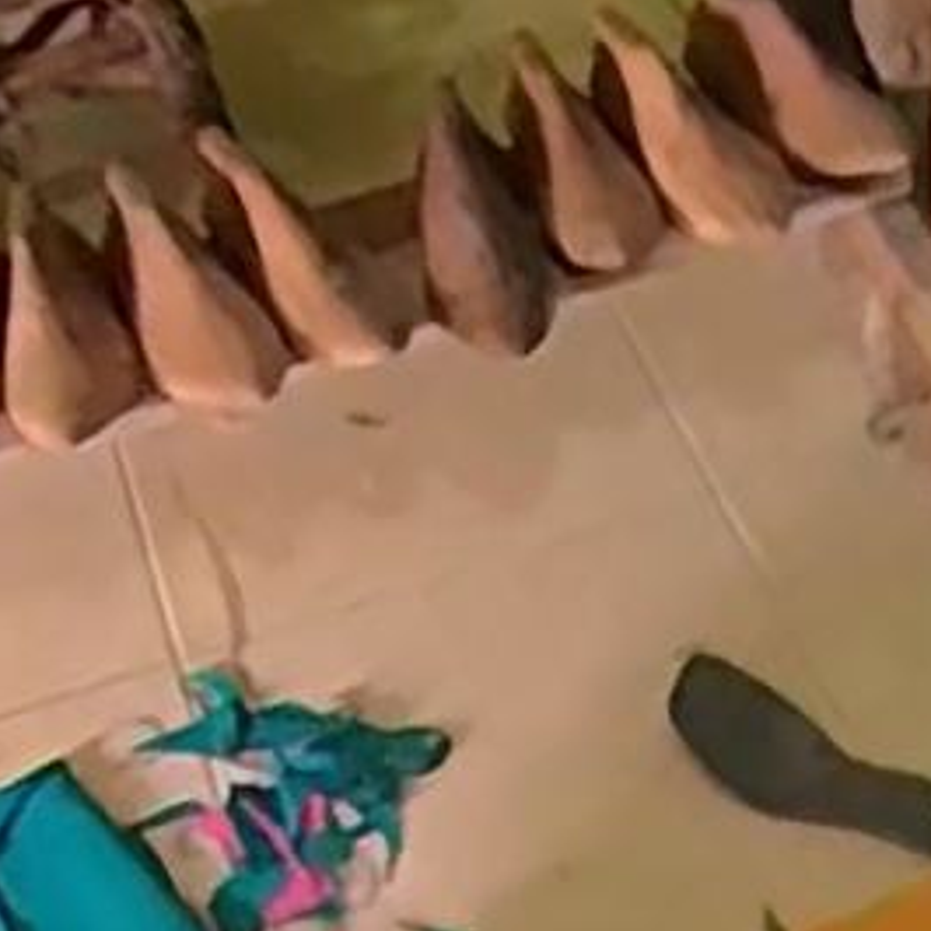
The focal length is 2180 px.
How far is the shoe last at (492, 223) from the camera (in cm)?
138.1
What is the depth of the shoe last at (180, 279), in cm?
133.6
